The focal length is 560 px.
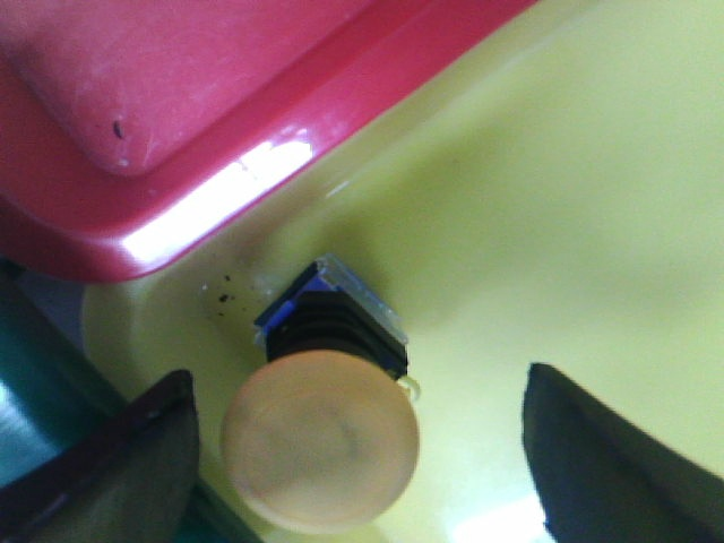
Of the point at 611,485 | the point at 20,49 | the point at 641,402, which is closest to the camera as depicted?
the point at 611,485

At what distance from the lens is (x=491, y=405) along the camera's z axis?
0.622 feet

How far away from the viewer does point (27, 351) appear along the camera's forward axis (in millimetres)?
114

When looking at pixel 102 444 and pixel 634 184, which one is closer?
pixel 102 444

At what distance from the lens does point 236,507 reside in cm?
14.2

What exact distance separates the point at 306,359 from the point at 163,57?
3.99 inches

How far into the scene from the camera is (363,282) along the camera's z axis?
176mm

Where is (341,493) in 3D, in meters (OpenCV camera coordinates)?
(-0.003, 0.046, 0.108)

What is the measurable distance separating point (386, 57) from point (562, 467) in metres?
0.094

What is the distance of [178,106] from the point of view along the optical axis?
0.525ft

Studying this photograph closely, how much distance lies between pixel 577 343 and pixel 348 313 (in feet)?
0.278

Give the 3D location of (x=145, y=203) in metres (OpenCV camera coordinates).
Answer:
(-0.054, -0.014, 0.142)

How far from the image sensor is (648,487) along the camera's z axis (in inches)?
2.83

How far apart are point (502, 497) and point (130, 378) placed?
134 mm

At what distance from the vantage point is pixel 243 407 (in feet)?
0.345

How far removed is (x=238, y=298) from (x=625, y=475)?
12.6 cm

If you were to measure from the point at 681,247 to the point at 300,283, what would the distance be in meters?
0.120

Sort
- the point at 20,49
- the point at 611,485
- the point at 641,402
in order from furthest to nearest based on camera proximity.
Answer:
the point at 641,402 > the point at 20,49 > the point at 611,485

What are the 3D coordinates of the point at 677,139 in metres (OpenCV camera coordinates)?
(0.095, -0.035, 0.168)

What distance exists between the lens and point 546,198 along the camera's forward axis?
0.561ft

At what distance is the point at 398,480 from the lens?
109 mm

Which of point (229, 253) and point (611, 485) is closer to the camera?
point (611, 485)
